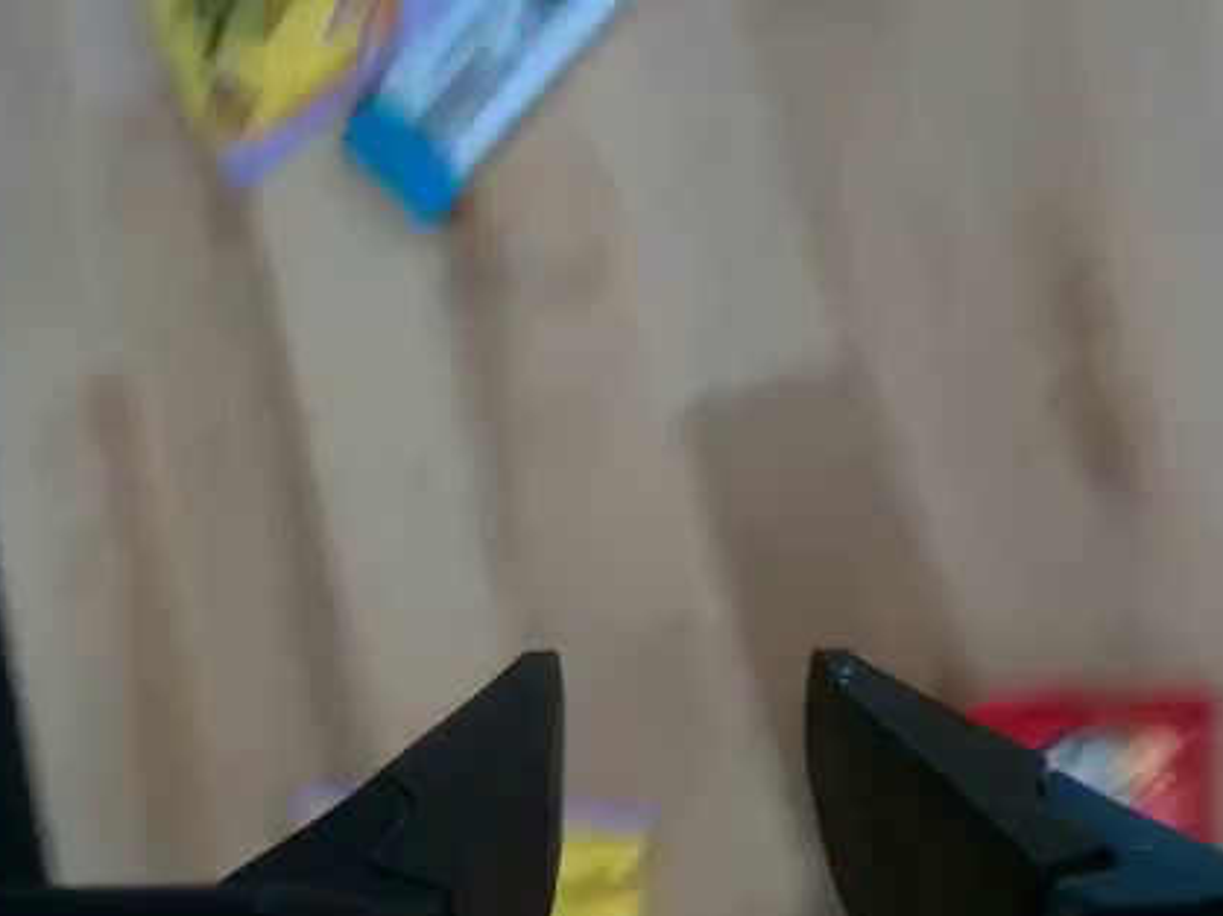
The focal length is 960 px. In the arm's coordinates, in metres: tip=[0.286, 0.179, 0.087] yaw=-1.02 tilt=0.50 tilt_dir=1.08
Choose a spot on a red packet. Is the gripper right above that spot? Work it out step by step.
Red packet: pixel (1092, 750)
Spot straight below the gripper: (781, 647)
Offset right in the image ≈ 0.058 m
Offset up in the image ≈ -0.018 m
Image right, in the arm's axes = (cos(yaw), sin(yaw)) = (cos(-1.02), sin(-1.02)) = (0.523, -0.852)
Image up, in the arm's axes = (-sin(yaw), cos(yaw)) = (0.852, 0.523)
Move = offset right × image right + offset up × image up = 0.058 × (0.523, -0.852) + (-0.018) × (0.852, 0.523) = (0.015, -0.059) m
Target = tip + move = (0.286, 0.179) + (0.015, -0.059) = (0.301, 0.120) m
Distance to move = √(0.015² + (-0.059)²) = 0.061 m
Lined up (within 0.02 m)? 0.061 ≥ 0.02, so no
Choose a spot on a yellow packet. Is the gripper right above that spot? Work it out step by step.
Yellow packet: pixel (592, 899)
Spot straight below the gripper: (781, 647)
Offset right in the image ≈ -0.038 m
Offset up in the image ≈ -0.052 m
Image right, in the arm's axes = (cos(yaw), sin(yaw)) = (cos(-1.02), sin(-1.02)) = (0.523, -0.852)
Image up, in the arm's axes = (-sin(yaw), cos(yaw)) = (0.852, 0.523)
Move = offset right × image right + offset up × image up = -0.038 × (0.523, -0.852) + (-0.052) × (0.852, 0.523) = (-0.064, 0.005) m
Target = tip + move = (0.286, 0.179) + (-0.064, 0.005) = (0.222, 0.184) m
Distance to move = √((-0.064)² + 0.005²) = 0.064 m
Lined up (within 0.02 m)? 0.064 ≥ 0.02, so no
